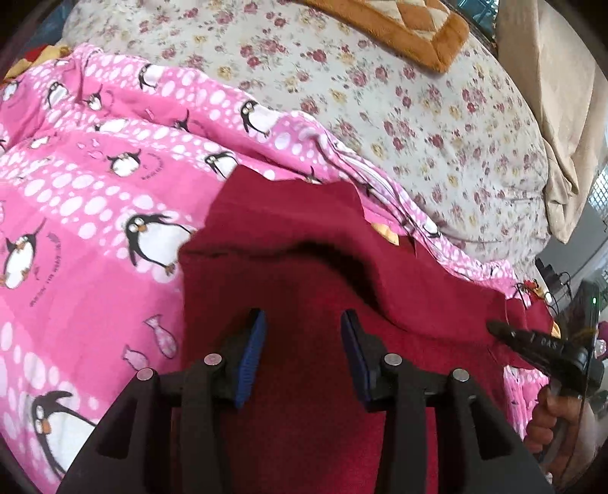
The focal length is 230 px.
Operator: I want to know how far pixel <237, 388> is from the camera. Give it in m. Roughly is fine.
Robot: About 0.07 metres from the camera.
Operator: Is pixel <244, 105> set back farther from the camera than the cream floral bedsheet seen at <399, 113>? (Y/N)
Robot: N.
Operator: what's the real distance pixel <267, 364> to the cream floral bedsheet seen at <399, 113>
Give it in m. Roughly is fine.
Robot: It comes to 0.40 metres.
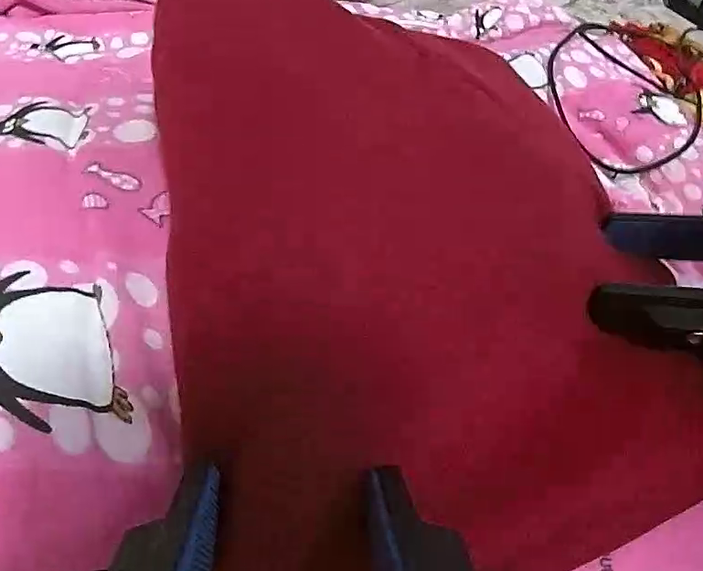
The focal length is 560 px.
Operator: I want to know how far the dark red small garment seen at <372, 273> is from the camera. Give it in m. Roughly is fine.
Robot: About 0.15 metres from the camera.
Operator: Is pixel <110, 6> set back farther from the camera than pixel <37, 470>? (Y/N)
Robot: Y.
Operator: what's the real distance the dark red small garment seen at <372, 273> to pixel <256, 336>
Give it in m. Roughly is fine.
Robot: It comes to 0.04 metres.
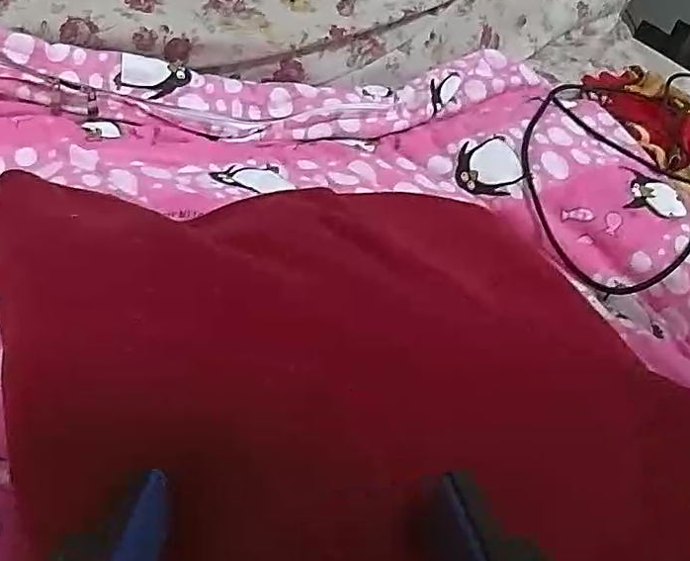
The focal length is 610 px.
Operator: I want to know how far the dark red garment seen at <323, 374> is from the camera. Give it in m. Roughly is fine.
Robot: About 0.14 metres from the camera.
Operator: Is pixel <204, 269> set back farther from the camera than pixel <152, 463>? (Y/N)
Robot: Y.
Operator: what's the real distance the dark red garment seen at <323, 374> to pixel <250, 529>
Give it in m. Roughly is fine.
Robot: It comes to 0.04 metres.
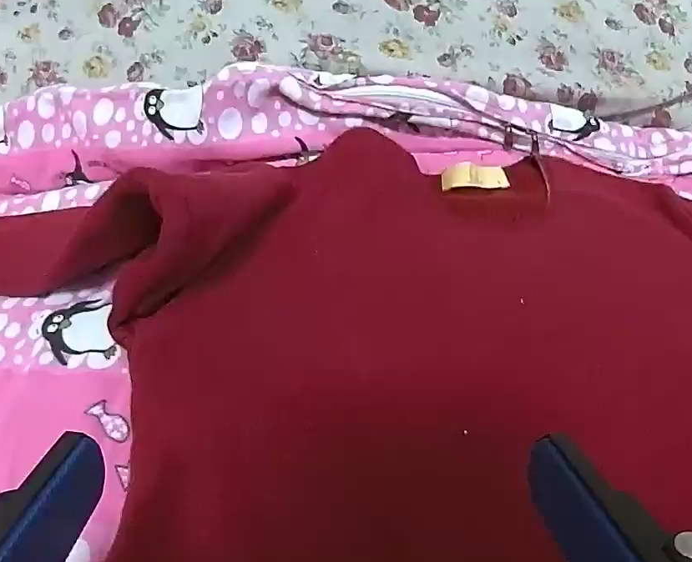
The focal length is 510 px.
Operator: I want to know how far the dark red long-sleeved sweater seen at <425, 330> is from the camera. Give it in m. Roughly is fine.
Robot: About 0.21 metres from the camera.
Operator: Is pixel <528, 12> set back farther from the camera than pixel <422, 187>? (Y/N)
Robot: Y.
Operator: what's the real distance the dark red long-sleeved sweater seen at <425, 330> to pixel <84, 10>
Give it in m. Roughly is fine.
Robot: It comes to 0.42 metres.
